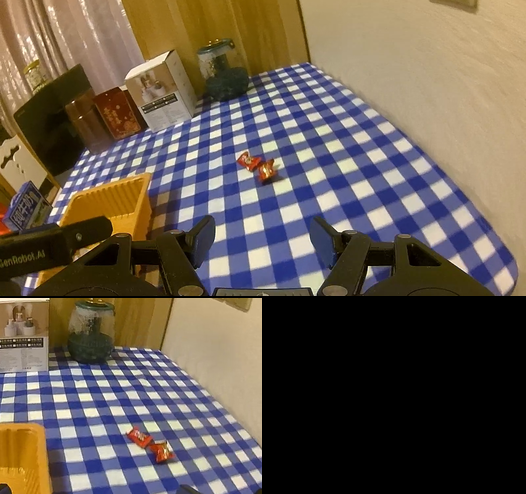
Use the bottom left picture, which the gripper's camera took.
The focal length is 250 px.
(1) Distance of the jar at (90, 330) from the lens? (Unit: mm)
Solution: 597
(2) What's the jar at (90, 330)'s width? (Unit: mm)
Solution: 121
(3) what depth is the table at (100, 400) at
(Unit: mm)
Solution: 535
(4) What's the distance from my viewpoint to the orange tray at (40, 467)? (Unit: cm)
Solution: 29.4
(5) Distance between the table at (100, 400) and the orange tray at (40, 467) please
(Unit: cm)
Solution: 27.4
